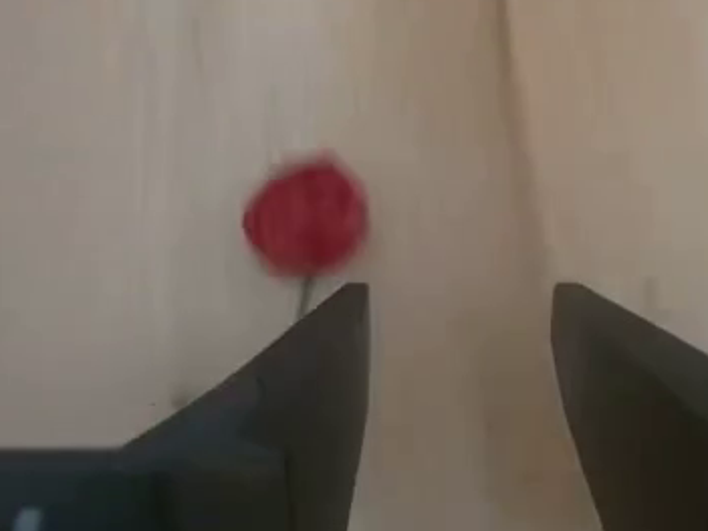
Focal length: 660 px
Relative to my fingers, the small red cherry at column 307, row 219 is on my left.
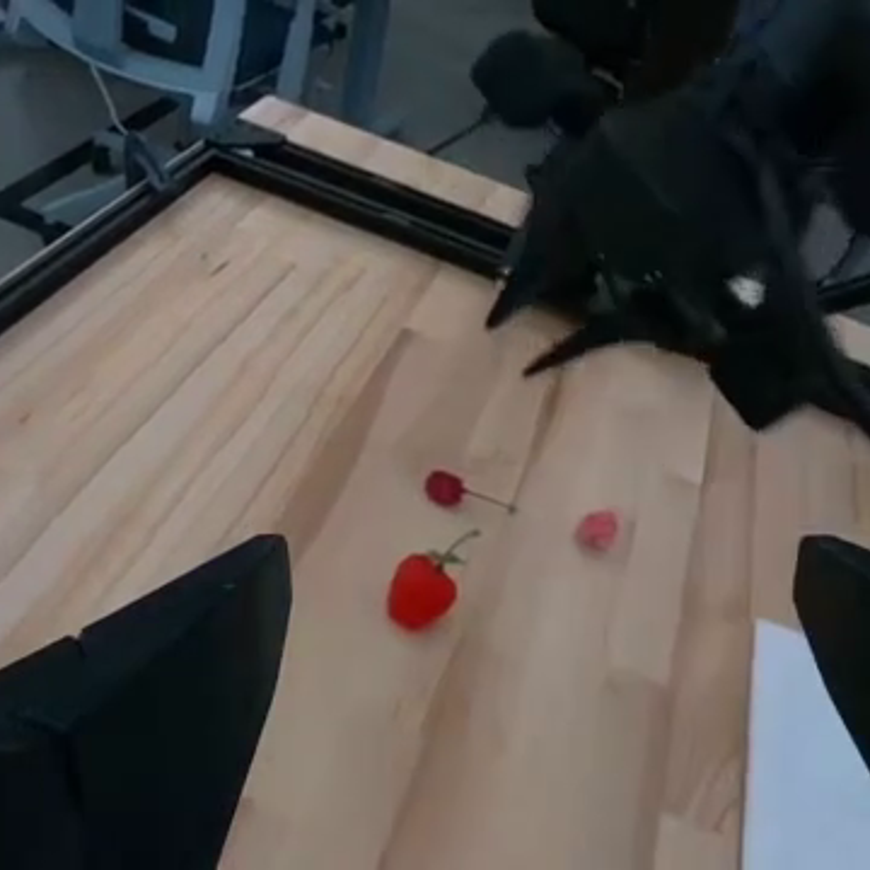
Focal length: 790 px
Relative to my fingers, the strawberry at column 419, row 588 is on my left.
